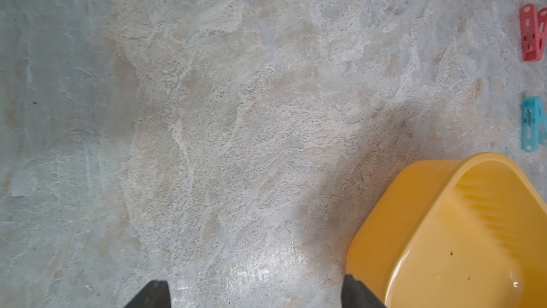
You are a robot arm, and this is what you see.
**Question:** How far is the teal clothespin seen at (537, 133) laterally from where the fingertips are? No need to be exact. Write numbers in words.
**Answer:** Right by three hundred ten millimetres.

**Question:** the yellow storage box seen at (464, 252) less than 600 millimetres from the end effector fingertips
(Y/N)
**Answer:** Y.

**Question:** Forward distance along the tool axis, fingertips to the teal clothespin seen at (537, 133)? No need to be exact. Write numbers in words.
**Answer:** One hundred ninety-nine millimetres.

